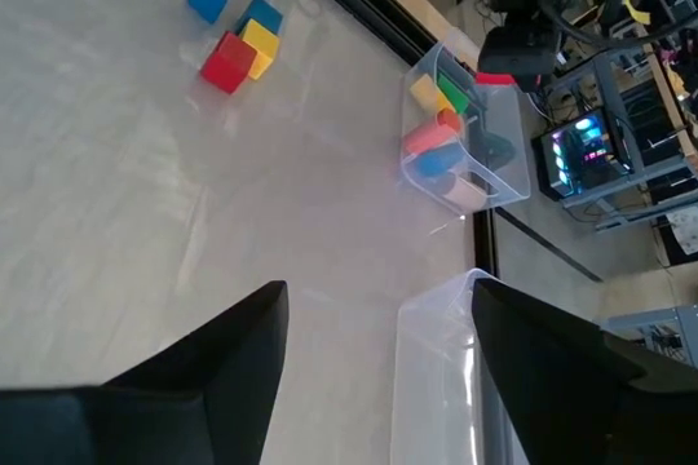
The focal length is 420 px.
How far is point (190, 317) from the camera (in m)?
0.269
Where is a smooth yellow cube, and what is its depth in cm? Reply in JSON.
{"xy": [256, 34], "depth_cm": 34.7}
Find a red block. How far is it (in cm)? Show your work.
Pixel: (228, 65)
Edge pixels: (215, 84), (243, 43)
Apparent size = √((243 - 215)² + (84 - 43)²) = 50 px
Physical size ≈ 4.0 cm
Distance from the camera = focal length · physical size / apparent size = 420 · 4.0 / 50 = 33.6 cm
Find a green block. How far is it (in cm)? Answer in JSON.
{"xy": [454, 94], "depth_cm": 54.6}
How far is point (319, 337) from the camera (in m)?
0.328
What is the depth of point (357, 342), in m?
0.350
